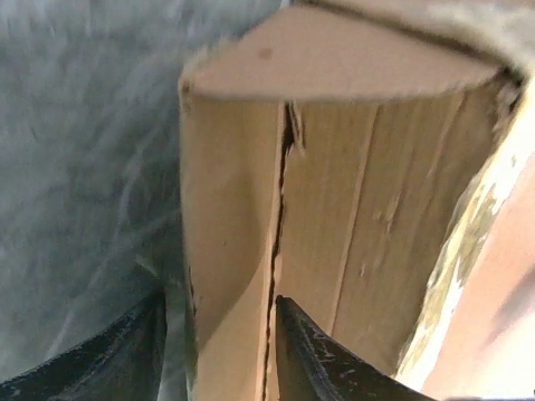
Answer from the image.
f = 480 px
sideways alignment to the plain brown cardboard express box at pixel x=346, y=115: right: 31mm
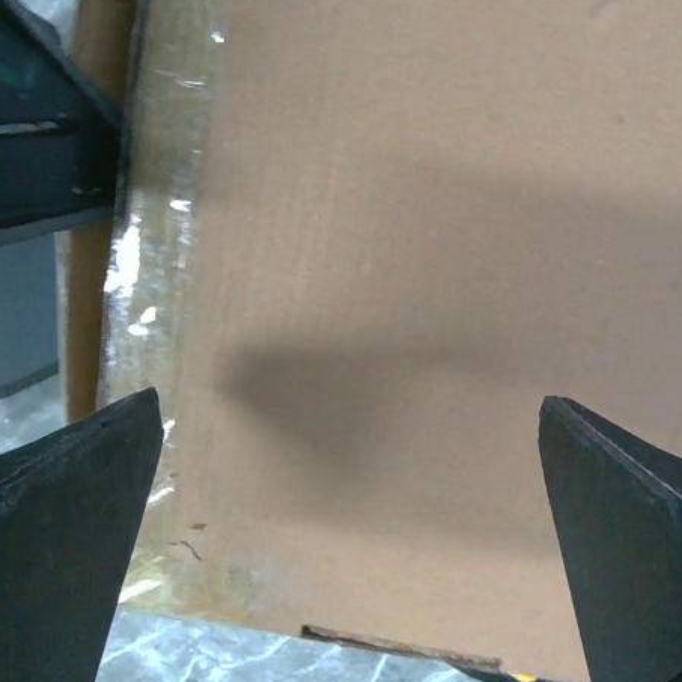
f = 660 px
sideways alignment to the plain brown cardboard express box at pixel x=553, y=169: right: 50mm
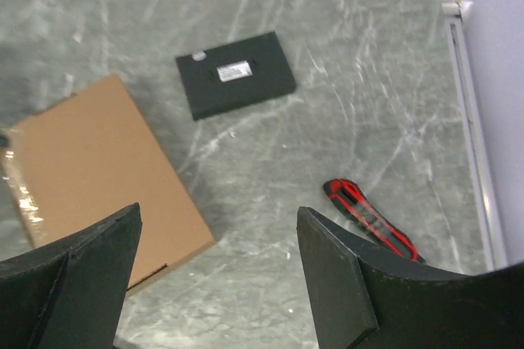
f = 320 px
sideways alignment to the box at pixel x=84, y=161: left: 178mm
